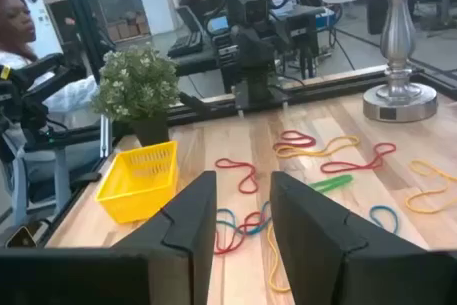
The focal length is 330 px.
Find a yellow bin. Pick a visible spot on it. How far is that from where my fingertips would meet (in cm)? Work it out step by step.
Where the fingertips would meet: pixel (245, 182), depth ~ 10.9 cm
Yellow bin: pixel (142, 170), depth ~ 59.3 cm
Ahead = object depth - fingertip depth = 59.3 - 10.9 = 48.4 cm
Right of the fingertips ~ -14.1 cm
Down from the fingertips ~ 6.0 cm
Total distance = sqrt(ahead**2 + right**2 + down**2) = sqrt(48.4**2 + (-14.1)**2 + 6.0**2) = 50.8 cm
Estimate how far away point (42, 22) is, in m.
3.533
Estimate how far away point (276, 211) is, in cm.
9.7
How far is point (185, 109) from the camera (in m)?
0.837
